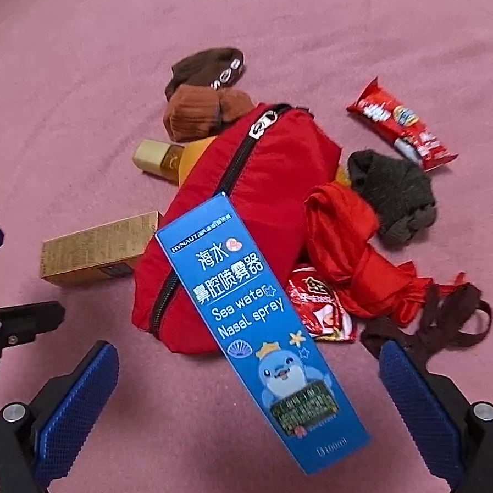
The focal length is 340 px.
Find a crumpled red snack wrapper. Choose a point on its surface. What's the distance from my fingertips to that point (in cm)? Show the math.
Where the fingertips would meet: pixel (252, 341), depth ≈ 12.9 cm
Crumpled red snack wrapper: pixel (319, 304), depth ≈ 22.3 cm
Forward = object depth - fingertip depth = 22.3 - 12.9 = 9.4 cm
Right of the fingertips ≈ 4.6 cm
Down from the fingertips ≈ 0.1 cm
Distance = √(forward² + right² + down²) = √(9.4² + 4.6² + 0.1²) = 10.5 cm
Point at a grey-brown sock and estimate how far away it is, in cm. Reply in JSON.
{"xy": [395, 195], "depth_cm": 21.9}
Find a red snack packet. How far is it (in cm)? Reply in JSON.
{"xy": [403, 127], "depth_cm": 25.9}
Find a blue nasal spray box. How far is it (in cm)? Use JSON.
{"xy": [261, 331], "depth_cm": 17.8}
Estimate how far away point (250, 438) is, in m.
0.22
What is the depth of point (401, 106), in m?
0.26
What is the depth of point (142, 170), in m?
0.32
